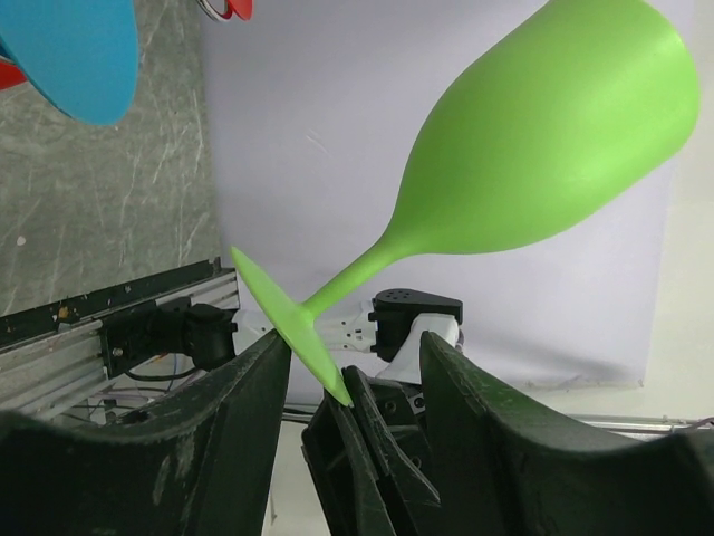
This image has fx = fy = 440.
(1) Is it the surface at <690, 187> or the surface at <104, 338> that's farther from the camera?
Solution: the surface at <690, 187>
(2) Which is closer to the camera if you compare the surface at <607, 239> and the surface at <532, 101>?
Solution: the surface at <532, 101>
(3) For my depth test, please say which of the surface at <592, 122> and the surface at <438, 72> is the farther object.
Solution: the surface at <438, 72>
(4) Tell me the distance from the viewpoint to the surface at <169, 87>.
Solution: around 712 millimetres
